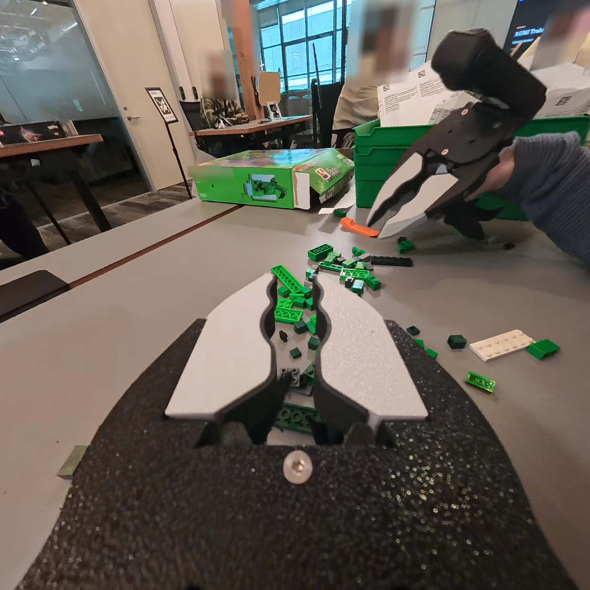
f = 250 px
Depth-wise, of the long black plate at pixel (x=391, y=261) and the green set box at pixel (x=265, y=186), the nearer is the long black plate.
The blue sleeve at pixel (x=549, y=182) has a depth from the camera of 239 mm.
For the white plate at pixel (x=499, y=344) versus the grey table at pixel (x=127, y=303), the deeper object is the grey table.
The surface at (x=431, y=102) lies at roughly 410 mm from the camera.
